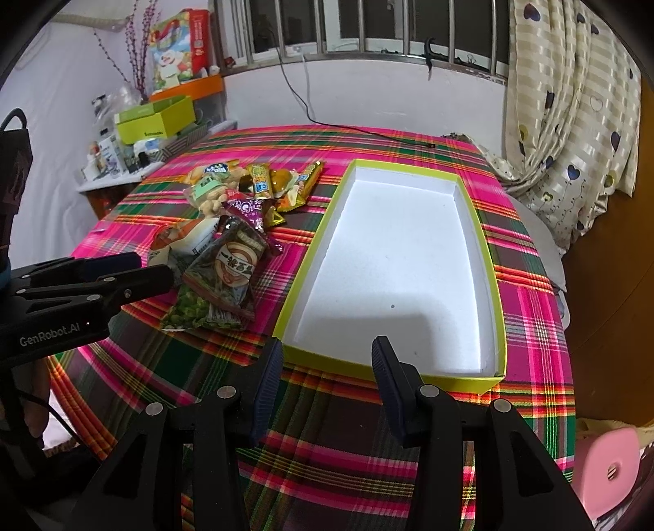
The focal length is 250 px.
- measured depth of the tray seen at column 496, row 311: 15.4 cm
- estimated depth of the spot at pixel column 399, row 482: 11.2 cm
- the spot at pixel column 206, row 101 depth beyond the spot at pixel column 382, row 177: 36.7 cm
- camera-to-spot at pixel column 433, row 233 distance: 25.7 cm
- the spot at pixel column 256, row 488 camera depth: 11.3 cm
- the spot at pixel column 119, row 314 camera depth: 20.8 cm
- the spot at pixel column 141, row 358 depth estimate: 17.4 cm
